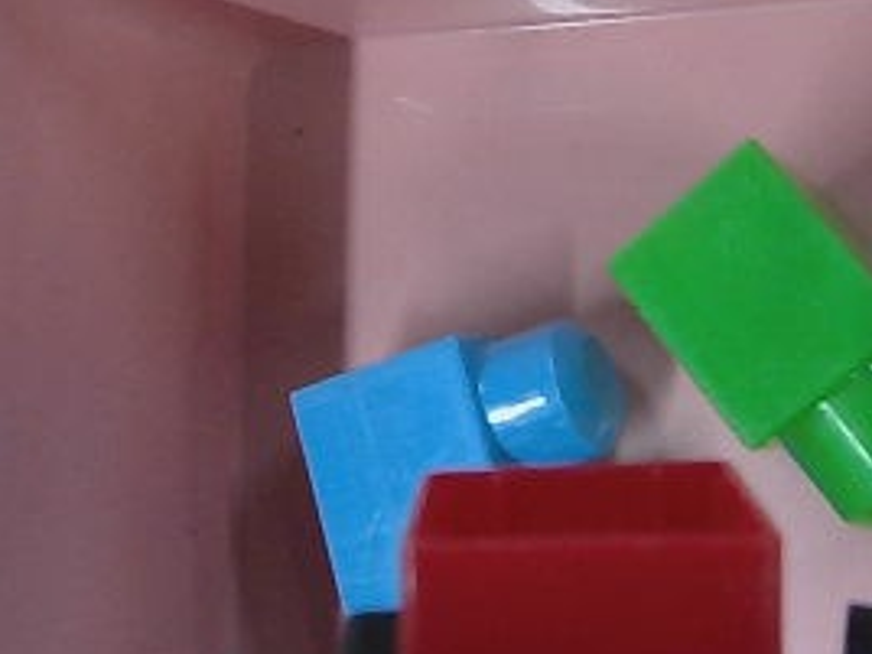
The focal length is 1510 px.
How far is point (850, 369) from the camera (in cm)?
22.8
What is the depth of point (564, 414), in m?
0.28
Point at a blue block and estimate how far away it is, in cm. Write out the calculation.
Location: (457, 401)
Edges: (318, 509), (622, 401)
Size in the image = sqrt((622 - 318)^2 + (509 - 401)^2) = 323 px
True size: about 6.2 cm
Depth = focal length * true size / size in the image = 1510 * 6.2 / 323 = 29.0 cm
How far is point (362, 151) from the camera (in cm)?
33.2
